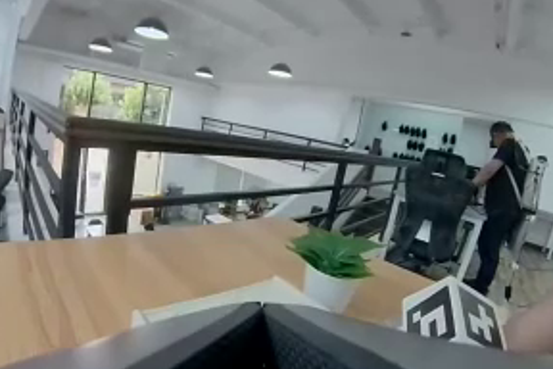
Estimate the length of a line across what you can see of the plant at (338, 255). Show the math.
True size ≈ 13.9 cm
Opposite edges: (291, 245), (364, 261)
Size in pixels = √((364 − 291)² + (261 − 245)²) = 75 px
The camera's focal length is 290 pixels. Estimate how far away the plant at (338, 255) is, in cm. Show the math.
Depth = focal length × true size / size in pixels = 290 × 13.9 / 75 = 53.7 cm
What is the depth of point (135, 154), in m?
0.818
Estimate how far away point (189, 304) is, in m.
0.372
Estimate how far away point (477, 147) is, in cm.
538.0
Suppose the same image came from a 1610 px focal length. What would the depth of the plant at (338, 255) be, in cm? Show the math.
Depth = focal length × true size / size in pixels = 1610 × 13.9 / 75 = 298.4 cm
